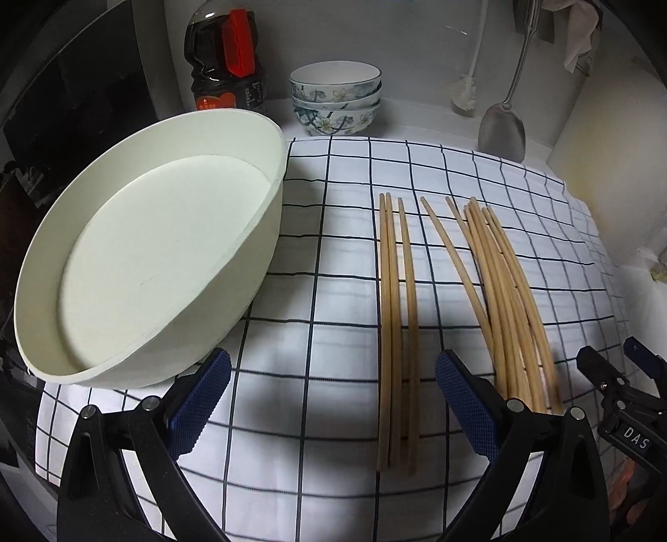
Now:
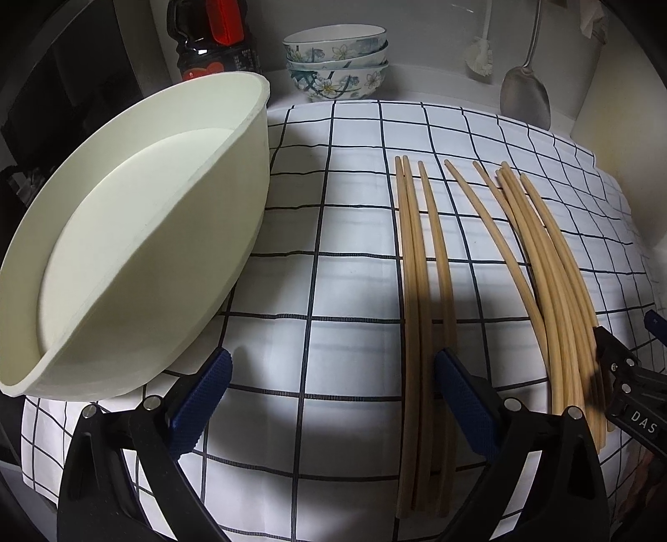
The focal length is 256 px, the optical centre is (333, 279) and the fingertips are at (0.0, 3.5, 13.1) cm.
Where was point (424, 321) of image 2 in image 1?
[394, 327]
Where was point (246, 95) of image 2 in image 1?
[265, 141]
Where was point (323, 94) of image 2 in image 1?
[321, 130]
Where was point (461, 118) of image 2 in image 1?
[440, 156]
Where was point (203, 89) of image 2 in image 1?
[221, 122]
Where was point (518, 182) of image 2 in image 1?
[481, 215]
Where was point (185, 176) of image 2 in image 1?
[205, 200]
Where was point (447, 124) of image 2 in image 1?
[427, 162]
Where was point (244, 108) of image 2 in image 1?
[264, 153]
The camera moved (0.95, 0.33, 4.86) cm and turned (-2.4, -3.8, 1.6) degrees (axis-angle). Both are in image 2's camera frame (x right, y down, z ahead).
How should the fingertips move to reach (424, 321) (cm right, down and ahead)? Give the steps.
Match in image 1: (394, 327)
Lens distortion: too large to triangulate
Depth by eye ≈ 12.4 cm
Right of the camera ≈ 4.6 cm
Down from the camera ≈ 2.2 cm
From the fingertips = (right, down, depth) - fingertips = (4.6, 2.2, 12.4) - (0.0, 3.5, 13.1) = (4.6, -1.3, -0.7) cm
Between the fingers? maybe
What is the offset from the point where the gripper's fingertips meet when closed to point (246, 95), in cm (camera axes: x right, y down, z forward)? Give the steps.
Match in image 1: (265, 141)
Lens distortion: too large to triangulate
Depth by eye ≈ 14.6 cm
Right of the camera ≈ -6.5 cm
Down from the camera ≈ -13.7 cm
From the fingertips = (right, down, depth) - fingertips = (-6.5, -13.7, 14.6) - (0.0, 3.5, 13.1) = (-6.5, -17.2, 1.5) cm
Between the fingers? no
